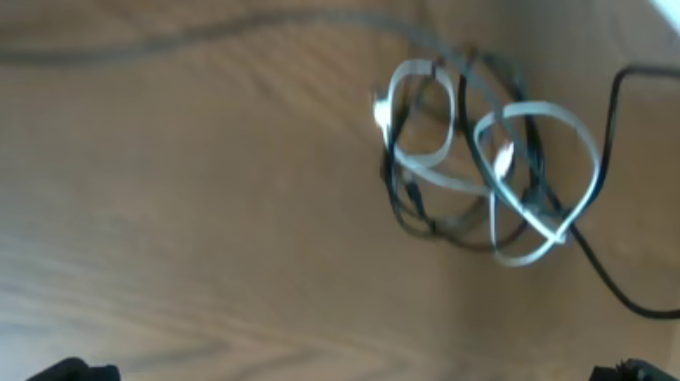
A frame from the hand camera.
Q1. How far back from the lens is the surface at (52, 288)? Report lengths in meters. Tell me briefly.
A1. The estimated depth of the surface at (52, 288) from the camera is 0.336 meters.

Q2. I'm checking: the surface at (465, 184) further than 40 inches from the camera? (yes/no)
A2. No.

